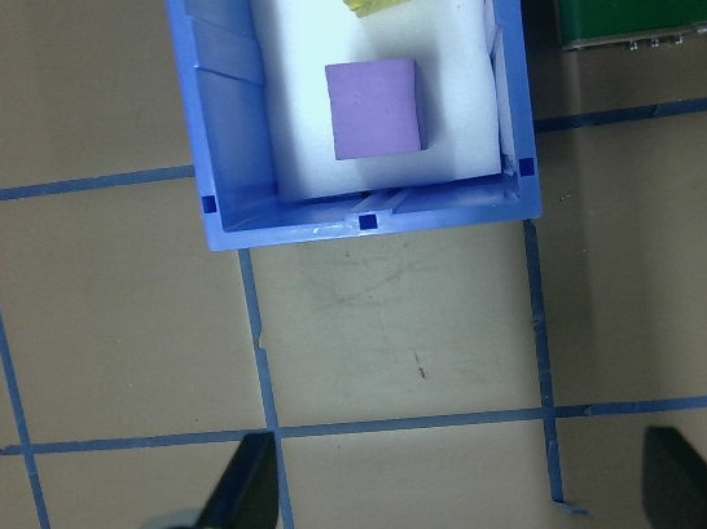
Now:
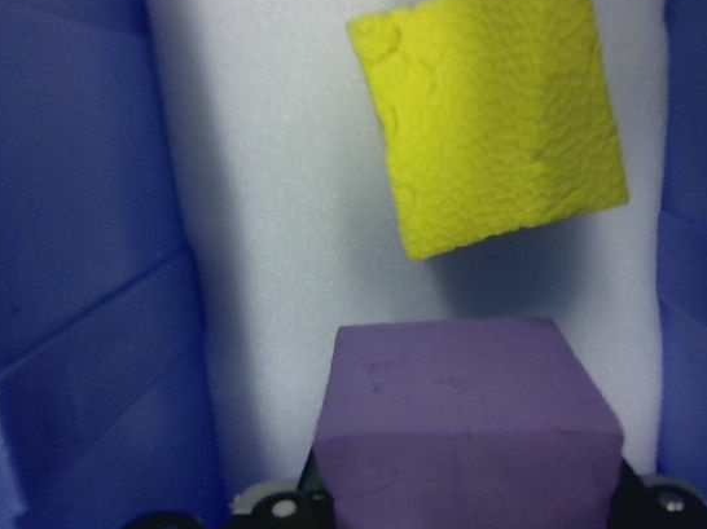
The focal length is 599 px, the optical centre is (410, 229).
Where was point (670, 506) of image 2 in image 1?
on the gripper
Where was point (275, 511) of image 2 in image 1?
on the gripper
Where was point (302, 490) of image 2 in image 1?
on the gripper
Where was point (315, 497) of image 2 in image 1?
on the gripper
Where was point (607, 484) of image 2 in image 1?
on the gripper
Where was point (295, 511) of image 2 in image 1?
on the gripper
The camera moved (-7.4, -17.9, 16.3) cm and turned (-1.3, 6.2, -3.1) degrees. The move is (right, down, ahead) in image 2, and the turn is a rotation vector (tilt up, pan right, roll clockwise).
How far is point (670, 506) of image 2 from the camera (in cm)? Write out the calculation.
In image 1: it moves with the camera, so can't triangulate
Estimated depth: about 10.9 cm
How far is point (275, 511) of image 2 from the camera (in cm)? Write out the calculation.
In image 1: it moves with the camera, so can't triangulate
Estimated depth: about 10.9 cm
